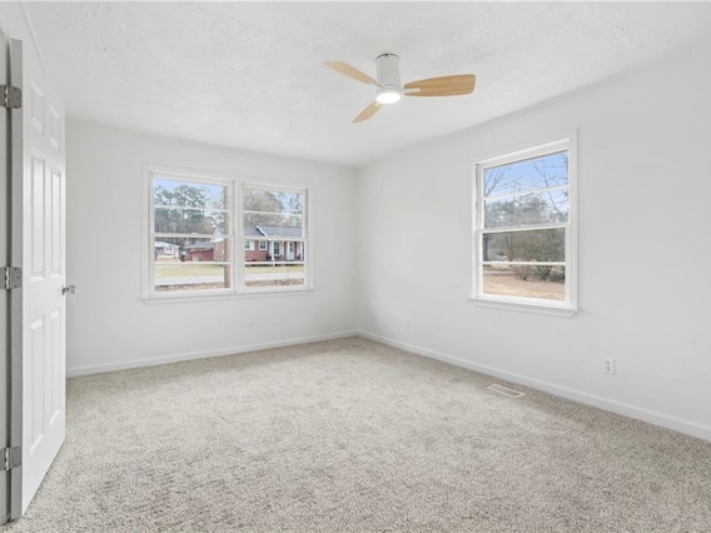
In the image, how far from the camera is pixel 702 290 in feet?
8.31

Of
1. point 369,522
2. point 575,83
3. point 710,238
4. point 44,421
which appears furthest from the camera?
point 575,83

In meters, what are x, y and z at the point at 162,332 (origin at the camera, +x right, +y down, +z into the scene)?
(-2.08, 0.71, 4.34)

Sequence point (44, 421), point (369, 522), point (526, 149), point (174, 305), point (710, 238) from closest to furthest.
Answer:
point (369, 522) → point (44, 421) → point (710, 238) → point (526, 149) → point (174, 305)

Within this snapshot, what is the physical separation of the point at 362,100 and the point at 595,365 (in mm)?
2773

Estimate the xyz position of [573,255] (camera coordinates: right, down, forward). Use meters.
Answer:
(1.74, -0.09, 3.21)

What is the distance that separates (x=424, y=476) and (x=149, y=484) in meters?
1.42

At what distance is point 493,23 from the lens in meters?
2.22

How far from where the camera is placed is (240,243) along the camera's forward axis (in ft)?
15.9

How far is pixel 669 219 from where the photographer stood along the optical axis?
2.67m

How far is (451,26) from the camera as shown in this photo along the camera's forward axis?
2.25m

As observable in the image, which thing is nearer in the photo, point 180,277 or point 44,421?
point 44,421

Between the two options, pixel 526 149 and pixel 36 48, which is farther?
pixel 526 149

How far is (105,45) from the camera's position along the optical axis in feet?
8.05

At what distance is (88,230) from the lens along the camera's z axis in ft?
12.9

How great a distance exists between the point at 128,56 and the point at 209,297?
2.65 meters

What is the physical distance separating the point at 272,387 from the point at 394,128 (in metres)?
2.73

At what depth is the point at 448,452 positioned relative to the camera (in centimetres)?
238

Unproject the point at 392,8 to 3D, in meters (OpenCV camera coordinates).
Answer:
(0.19, -1.33, 2.08)

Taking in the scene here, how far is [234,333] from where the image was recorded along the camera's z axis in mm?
4789

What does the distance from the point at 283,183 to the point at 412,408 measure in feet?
10.8

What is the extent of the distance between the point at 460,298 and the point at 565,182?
1.49 meters

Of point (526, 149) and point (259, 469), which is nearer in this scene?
point (259, 469)
